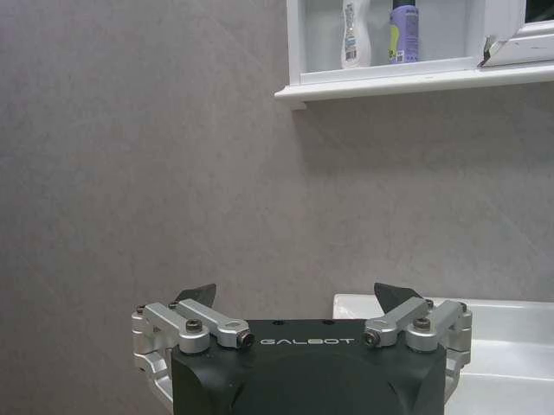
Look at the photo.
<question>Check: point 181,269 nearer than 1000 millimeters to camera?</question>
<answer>yes</answer>
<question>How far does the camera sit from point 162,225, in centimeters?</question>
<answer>It's roughly 75.6 centimeters from the lens.</answer>
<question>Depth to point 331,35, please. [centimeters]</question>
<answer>Depth: 60.7 centimeters.</answer>
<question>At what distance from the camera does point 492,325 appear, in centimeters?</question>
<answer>I'd estimate 59.9 centimeters.</answer>
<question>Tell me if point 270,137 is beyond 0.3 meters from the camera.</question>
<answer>yes</answer>
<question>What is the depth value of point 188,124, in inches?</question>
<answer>About 27.7 inches.</answer>
